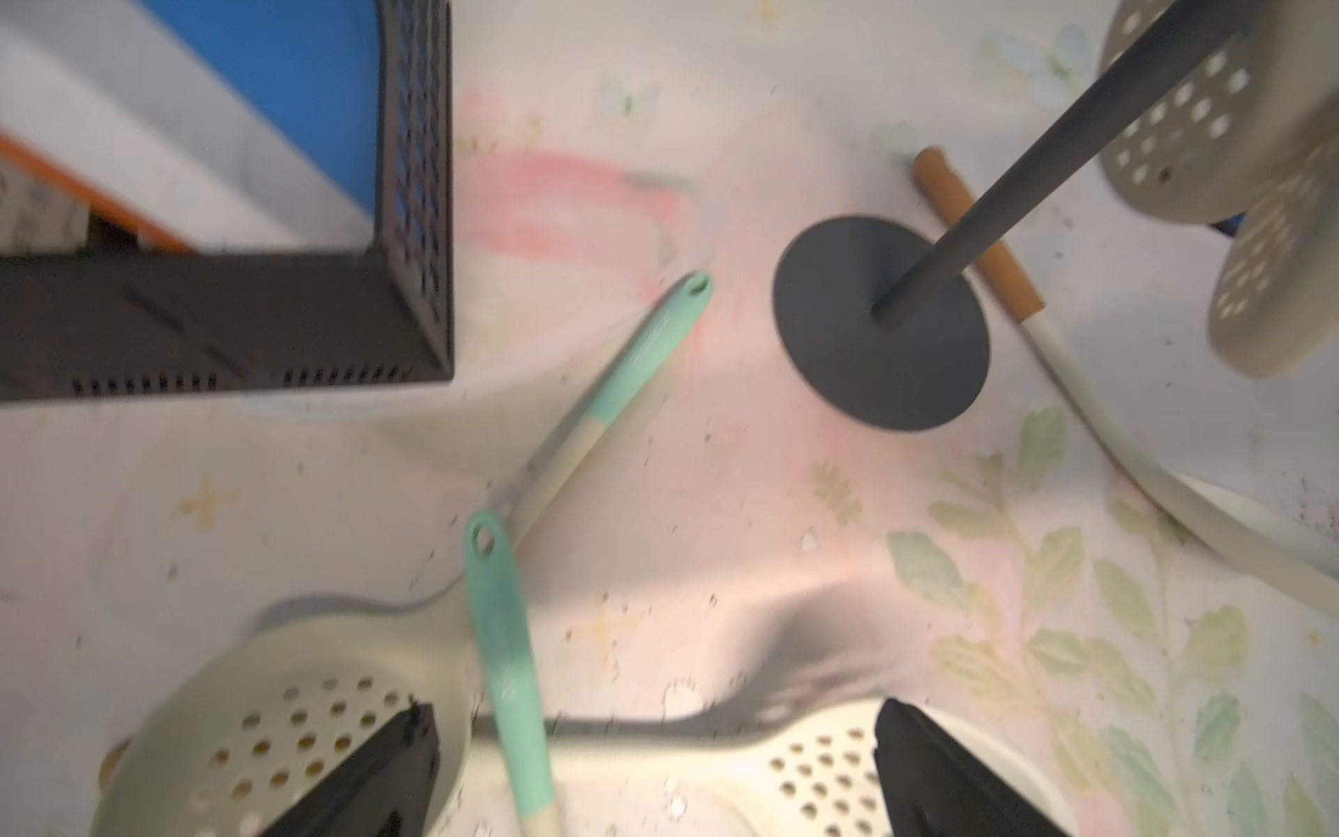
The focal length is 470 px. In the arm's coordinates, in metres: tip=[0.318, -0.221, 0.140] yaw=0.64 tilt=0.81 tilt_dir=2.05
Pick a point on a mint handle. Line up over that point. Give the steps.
Mint handle: at (636, 364)
Spot straight below the gripper: (606, 660)
Offset right in the picture: about 0.010 m
Offset up in the picture: about 0.136 m
Picture right, in the arm's axes = (cos(yaw), sin(yaw)) = (cos(0.64), sin(0.64)) = (0.802, 0.597)
Picture up, in the arm's axes = (-sin(yaw), cos(yaw)) = (-0.597, 0.802)
Move = offset right * picture right + offset up * picture up = 0.010 * (0.802, 0.597) + 0.136 * (-0.597, 0.802) = (-0.073, 0.115) m
Goal = tip + move = (0.318, -0.221) + (-0.073, 0.115) = (0.245, -0.106) m
Distance to move = sqrt((-0.073)^2 + 0.115^2) = 0.136 m
Lined up before moving (within 0.02 m)? 0.136 >= 0.02, so no
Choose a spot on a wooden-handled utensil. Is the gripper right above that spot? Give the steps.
Wooden-handled utensil: at (1008, 280)
Spot straight below the gripper: (606, 660)
Offset right in the picture: about 0.248 m
Offset up in the picture: about 0.208 m
Picture right, in the arm's axes = (cos(yaw), sin(yaw)) = (cos(0.64), sin(0.64)) = (0.802, 0.597)
Picture up, in the arm's axes = (-sin(yaw), cos(yaw)) = (-0.597, 0.802)
Move = offset right * picture right + offset up * picture up = 0.248 * (0.802, 0.597) + 0.208 * (-0.597, 0.802) = (0.075, 0.315) m
Goal = tip + move = (0.318, -0.221) + (0.075, 0.315) = (0.393, 0.094) m
Distance to move = sqrt(0.075^2 + 0.315^2) = 0.324 m
Lined up (within 0.02 m)? 0.324 >= 0.02, so no
